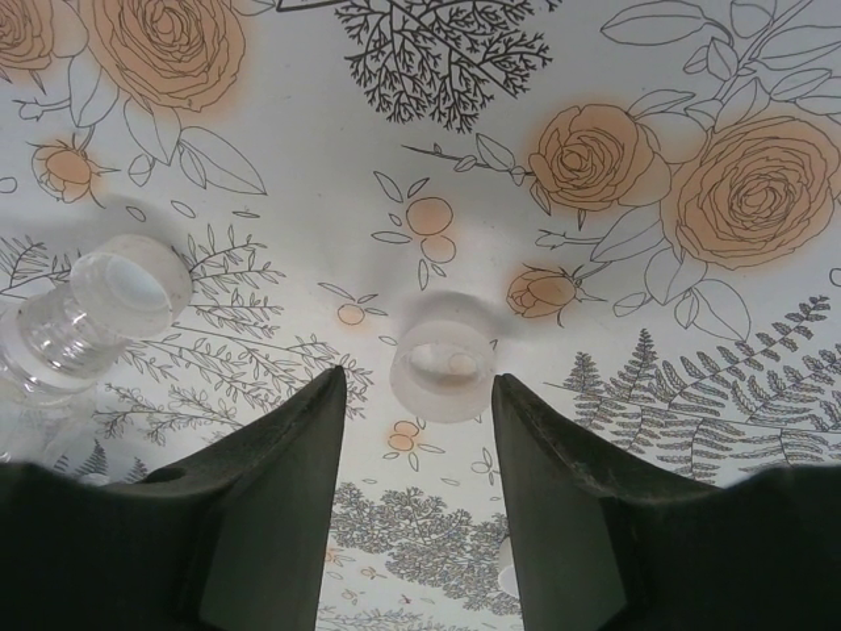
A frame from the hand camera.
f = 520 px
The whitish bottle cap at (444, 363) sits twenty-one millimetres from the gripper's fingertips.
